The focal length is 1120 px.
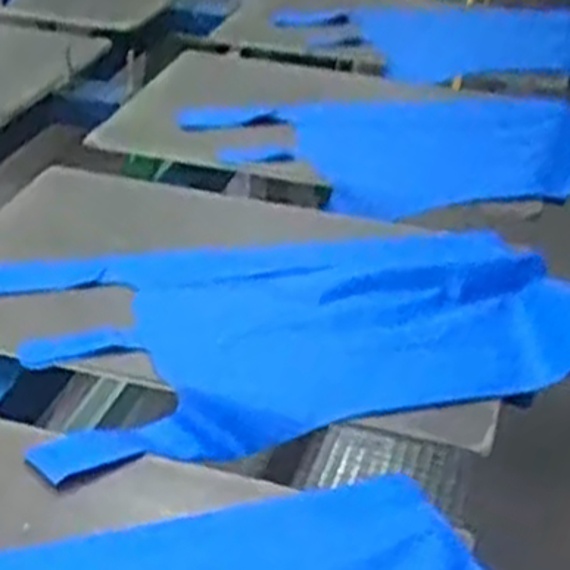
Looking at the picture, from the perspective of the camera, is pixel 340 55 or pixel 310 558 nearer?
pixel 310 558

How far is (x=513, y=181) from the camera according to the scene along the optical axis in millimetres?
1877

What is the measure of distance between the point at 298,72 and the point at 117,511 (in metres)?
1.331

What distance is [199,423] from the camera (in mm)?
1006

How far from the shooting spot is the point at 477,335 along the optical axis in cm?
112.5

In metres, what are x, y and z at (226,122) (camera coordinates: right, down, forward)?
(-0.083, -0.226, 1.581)

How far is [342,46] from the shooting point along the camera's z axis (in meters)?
2.038

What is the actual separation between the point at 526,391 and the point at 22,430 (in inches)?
18.40

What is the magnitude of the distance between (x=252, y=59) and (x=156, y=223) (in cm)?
69.2

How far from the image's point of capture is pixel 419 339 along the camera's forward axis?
3.708 ft

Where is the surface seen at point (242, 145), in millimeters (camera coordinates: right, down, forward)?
(-60, -196, 1586)

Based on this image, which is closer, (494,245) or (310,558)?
(310,558)

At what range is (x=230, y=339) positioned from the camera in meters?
1.128

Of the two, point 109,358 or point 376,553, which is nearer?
point 376,553

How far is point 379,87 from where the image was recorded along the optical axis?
2163mm

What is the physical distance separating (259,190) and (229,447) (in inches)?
27.00

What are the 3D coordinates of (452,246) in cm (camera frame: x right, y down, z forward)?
(18.7, -4.2, 126.3)

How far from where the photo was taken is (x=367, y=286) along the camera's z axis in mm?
1177

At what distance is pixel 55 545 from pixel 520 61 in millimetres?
1701

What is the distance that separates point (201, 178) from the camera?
1597mm

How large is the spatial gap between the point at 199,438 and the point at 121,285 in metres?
0.242

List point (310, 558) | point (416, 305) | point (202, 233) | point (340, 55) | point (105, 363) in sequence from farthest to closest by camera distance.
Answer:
point (340, 55) → point (202, 233) → point (416, 305) → point (105, 363) → point (310, 558)

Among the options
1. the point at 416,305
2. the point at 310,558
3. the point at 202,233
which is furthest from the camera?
the point at 202,233
